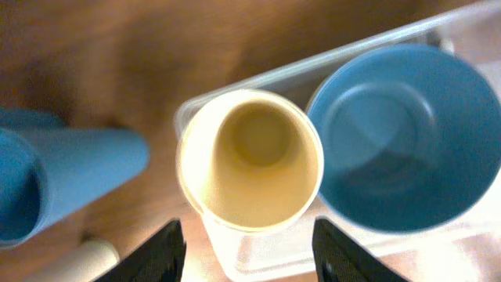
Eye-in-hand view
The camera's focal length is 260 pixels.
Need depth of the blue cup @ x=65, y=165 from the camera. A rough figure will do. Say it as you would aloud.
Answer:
Twenty centimetres
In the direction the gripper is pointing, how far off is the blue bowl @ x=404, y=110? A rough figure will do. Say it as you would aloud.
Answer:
Nineteen centimetres
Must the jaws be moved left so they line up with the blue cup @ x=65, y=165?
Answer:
Yep
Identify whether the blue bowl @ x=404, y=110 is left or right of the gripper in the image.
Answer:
Right
